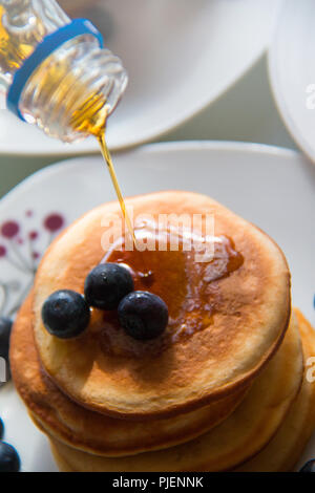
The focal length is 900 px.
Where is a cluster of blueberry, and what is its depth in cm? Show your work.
Location: (106, 298)
Opposite edges: (43, 305), (166, 305)
Apparent size = 166 - 43 = 123 px
Physical size ≈ 4.2 cm
Depth = focal length * physical size / apparent size = 900 * 4.2 / 123 = 30.7 cm
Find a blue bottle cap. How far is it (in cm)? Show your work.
Location: (43, 55)
Opposite edges: (6, 97), (86, 19)
Apparent size = sqrt((86 - 6)^2 + (97 - 19)^2) = 112 px
Physical size ≈ 3.5 cm
Depth = focal length * physical size / apparent size = 900 * 3.5 / 112 = 28.1 cm
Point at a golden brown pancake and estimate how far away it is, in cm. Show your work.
Location: (225, 434)
Opposite edges: (63, 468), (300, 384)
Apparent size = sqrt((300 - 63)^2 + (468 - 384)^2) = 251 px
Physical size ≈ 9.2 cm
Depth = focal length * physical size / apparent size = 900 * 9.2 / 251 = 33.0 cm
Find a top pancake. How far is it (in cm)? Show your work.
Location: (176, 281)
Opposite edges: (40, 352), (288, 281)
Apparent size = sqrt((288 - 40)^2 + (352 - 281)^2) = 258 px
Physical size ≈ 9.0 cm
Depth = focal length * physical size / apparent size = 900 * 9.0 / 258 = 31.4 cm
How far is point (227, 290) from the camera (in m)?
0.320
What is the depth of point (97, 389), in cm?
30.9
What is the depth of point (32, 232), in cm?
41.1
